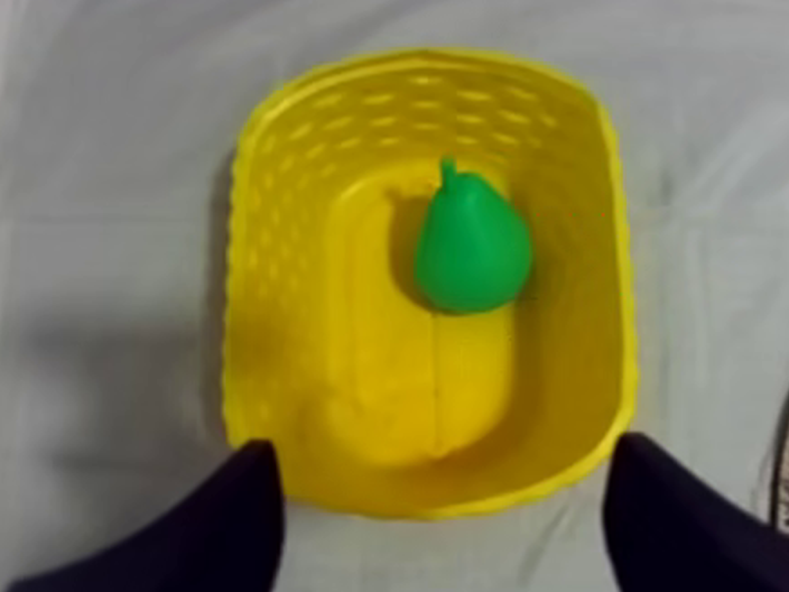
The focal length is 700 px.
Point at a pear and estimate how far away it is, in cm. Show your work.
Pixel: (475, 246)
Endpoints: (455, 314), (495, 190)
Size in the image = √((495 - 455)² + (314 - 190)²) = 130 px
True size ≈ 7.7 cm
Depth = focal length · true size / size in the image = 700 · 7.7 / 130 = 41.5 cm
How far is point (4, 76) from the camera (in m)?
0.477
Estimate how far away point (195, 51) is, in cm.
47.9
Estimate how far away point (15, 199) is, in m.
0.456
